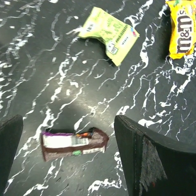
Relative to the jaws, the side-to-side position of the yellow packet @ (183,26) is 8 inches right.
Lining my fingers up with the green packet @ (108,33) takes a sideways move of 3 inches right.
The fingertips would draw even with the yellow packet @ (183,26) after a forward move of 8 inches.
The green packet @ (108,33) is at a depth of 12 inches.
